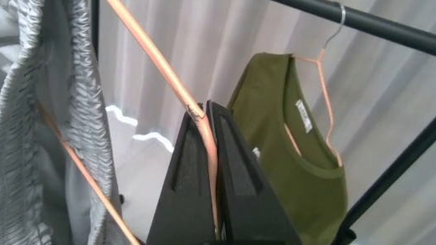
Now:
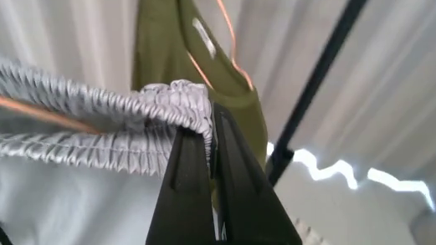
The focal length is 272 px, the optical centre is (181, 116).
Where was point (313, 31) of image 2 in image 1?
[392, 129]
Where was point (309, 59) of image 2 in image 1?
[382, 155]
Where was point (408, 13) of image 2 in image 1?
out of view
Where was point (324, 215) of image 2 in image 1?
out of view
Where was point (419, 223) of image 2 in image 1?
out of view
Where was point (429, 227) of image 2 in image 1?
out of view
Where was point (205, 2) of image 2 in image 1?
hidden
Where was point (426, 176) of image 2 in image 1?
out of view
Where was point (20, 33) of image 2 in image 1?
[125, 64]
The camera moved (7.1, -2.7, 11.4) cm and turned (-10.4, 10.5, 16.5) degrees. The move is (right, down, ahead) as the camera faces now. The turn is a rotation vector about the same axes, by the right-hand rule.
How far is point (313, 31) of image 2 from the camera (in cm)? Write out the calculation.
Match in image 1: (392, 129)
Lens distortion: small
Corrected for the turn = (392, 129) rotated by (10.4, -10.5, -16.5) degrees = (315, 32)
Parallax in x = 315 - 313 = 2 px, too small to triangulate
Depth by eye ≈ 101.9 cm
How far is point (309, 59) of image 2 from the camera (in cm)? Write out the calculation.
Match in image 1: (382, 155)
Lens distortion: small
Corrected for the turn = (382, 155) rotated by (10.4, -10.5, -16.5) degrees = (311, 58)
Parallax in x = 311 - 309 = 2 px, too small to triangulate
Depth by eye ≈ 109.0 cm
